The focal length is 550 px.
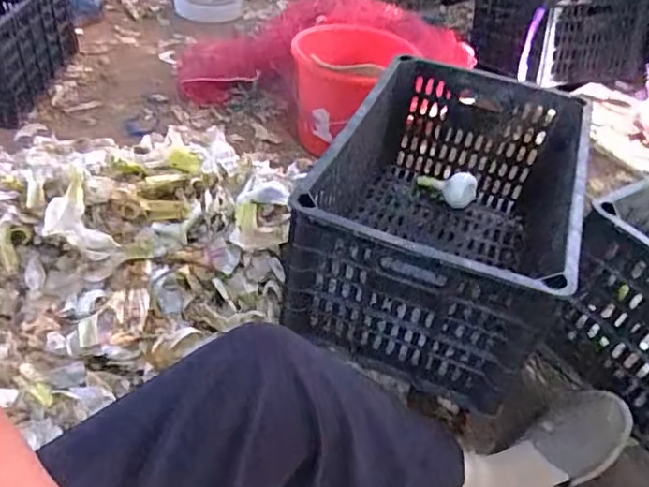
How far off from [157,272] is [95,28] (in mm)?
1219

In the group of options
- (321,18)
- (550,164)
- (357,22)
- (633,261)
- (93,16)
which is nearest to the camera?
(633,261)

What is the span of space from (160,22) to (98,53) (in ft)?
0.868

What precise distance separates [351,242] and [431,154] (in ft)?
1.440

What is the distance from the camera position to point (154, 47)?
1642 mm

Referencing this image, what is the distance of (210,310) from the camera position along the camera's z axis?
0.754 metres

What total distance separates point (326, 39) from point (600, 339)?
34.28 inches

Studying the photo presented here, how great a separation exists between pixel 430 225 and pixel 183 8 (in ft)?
4.559

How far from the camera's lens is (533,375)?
75.0cm

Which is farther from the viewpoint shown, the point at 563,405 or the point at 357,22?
the point at 357,22

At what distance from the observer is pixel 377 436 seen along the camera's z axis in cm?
50.9

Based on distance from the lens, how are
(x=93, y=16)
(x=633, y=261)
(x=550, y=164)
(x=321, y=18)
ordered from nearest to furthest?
(x=633, y=261), (x=550, y=164), (x=321, y=18), (x=93, y=16)

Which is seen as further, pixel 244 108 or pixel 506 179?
pixel 244 108

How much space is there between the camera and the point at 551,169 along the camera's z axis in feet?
2.961

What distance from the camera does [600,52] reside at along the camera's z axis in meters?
1.550

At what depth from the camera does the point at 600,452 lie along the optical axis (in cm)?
63.8

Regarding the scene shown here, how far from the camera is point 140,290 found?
0.711m

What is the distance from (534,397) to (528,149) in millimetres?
385

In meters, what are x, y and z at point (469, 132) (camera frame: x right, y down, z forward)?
(0.234, -0.180, 0.920)

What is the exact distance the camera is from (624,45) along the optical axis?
61.87 inches

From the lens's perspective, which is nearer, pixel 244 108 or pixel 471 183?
pixel 471 183

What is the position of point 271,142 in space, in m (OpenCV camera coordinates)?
(-0.128, -0.239, 1.313)

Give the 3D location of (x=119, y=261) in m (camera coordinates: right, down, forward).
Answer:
(-0.279, 0.025, 0.737)
